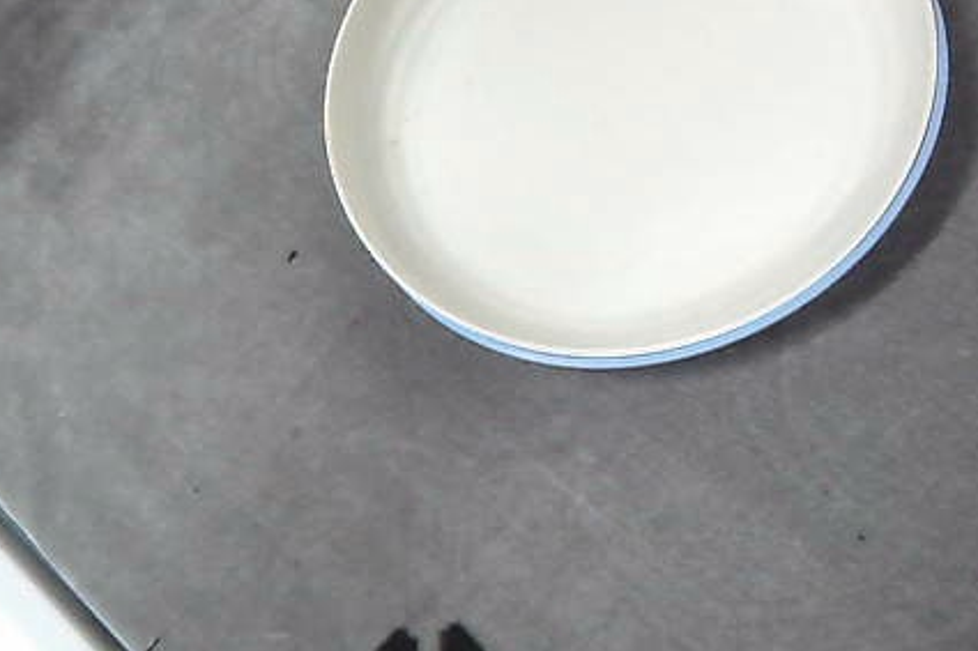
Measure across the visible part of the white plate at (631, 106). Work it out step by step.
Actual size ~ 20.6 cm
Opposite edges: (325, 116), (940, 116)
Size in the image = 940 - 325 = 615 px
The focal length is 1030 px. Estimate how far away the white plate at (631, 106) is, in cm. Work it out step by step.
Depth = focal length * actual size / size in the image = 1030 * 20.6 / 615 = 34.5 cm
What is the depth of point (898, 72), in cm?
33.0
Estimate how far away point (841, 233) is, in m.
0.325
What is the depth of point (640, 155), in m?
0.368
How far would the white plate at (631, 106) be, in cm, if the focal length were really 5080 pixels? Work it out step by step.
Depth = focal length * actual size / size in the image = 5080 * 20.6 / 615 = 170.2 cm
